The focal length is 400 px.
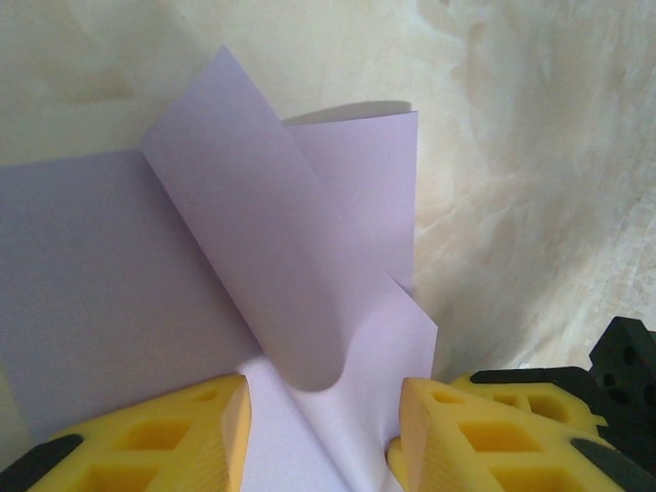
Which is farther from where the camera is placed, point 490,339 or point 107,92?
point 490,339

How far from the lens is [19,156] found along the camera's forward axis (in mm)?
57

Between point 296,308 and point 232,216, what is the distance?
2.8 cm

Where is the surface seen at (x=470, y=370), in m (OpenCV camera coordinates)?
(0.064, 0.052, 0.171)

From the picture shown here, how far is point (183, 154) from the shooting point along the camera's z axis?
0.072 m

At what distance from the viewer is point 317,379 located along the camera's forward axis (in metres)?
0.105

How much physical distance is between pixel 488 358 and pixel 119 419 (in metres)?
0.157

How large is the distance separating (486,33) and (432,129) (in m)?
0.036

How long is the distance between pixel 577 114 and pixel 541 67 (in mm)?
45

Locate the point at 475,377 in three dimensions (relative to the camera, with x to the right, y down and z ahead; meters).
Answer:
(0.055, 0.046, 0.145)

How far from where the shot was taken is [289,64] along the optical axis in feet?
0.266

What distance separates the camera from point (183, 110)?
0.230 ft

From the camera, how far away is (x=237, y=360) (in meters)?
0.091

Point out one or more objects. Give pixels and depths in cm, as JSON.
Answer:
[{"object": "flat paper", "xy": [92, 297], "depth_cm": 6.8}]

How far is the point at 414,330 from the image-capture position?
0.437ft

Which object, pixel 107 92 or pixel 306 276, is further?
pixel 306 276

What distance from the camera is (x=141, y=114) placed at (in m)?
0.066
